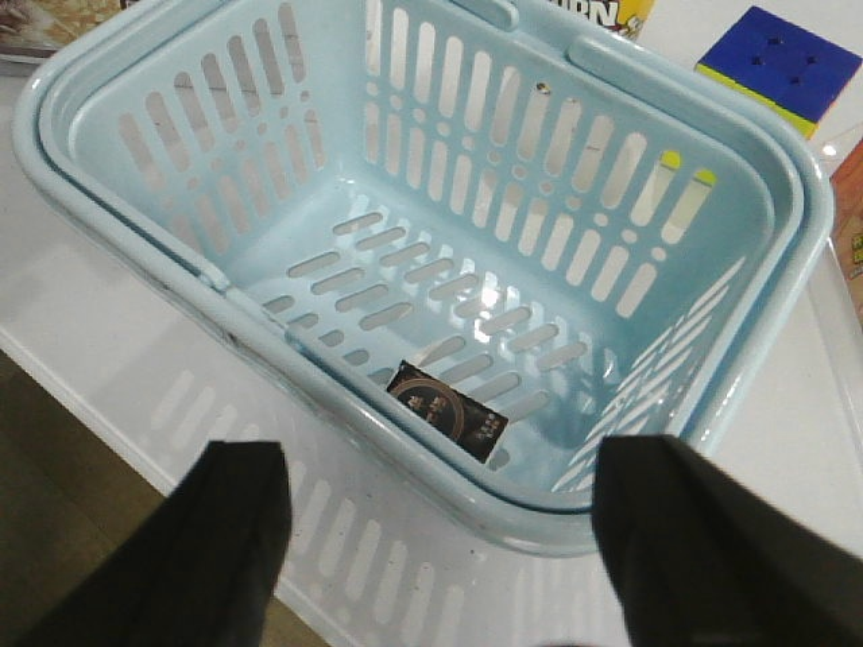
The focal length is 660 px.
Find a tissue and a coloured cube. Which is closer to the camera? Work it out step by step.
Tissue: at (447, 407), depth: about 38.5 cm
Coloured cube: at (780, 61), depth: about 46.2 cm
Compare the depths: 38.5 < 46.2
Closer: tissue
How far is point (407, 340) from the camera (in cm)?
43.6
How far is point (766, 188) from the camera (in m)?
0.299
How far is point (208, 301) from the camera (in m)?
0.241
